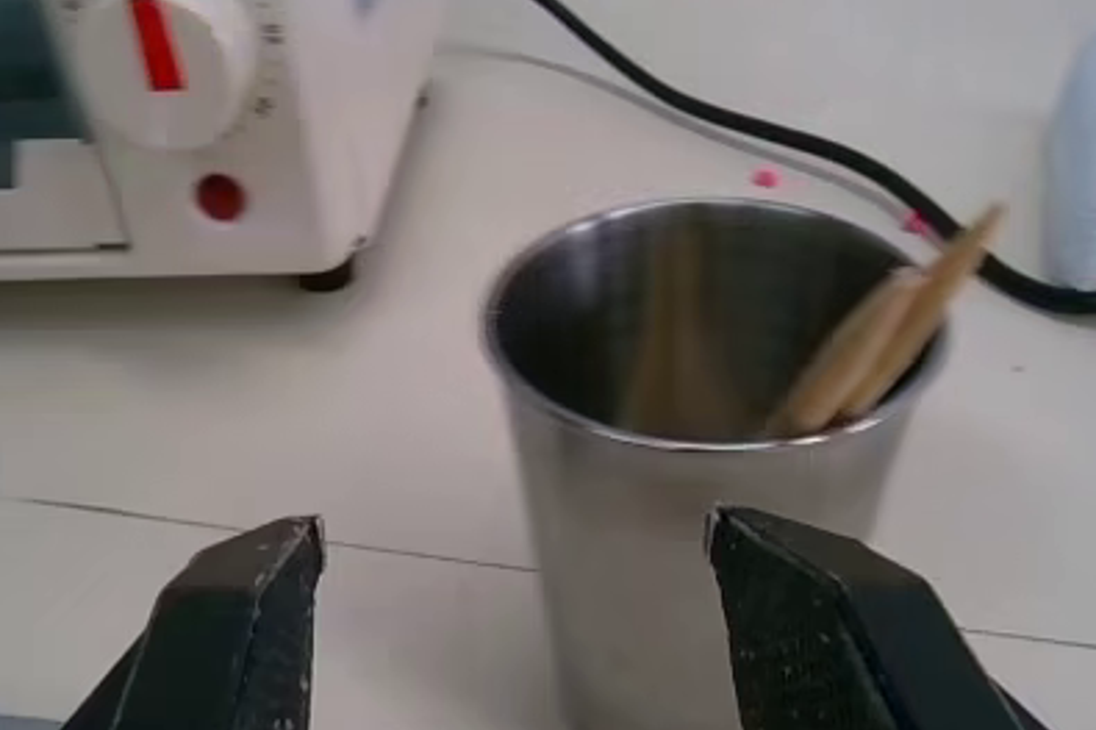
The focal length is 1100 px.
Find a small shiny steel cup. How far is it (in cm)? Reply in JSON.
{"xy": [622, 498], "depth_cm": 15.3}
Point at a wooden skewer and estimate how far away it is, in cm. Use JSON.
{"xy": [855, 342], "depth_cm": 15.5}
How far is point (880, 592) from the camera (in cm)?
7.4
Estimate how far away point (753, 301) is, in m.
0.184
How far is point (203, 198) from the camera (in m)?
0.280
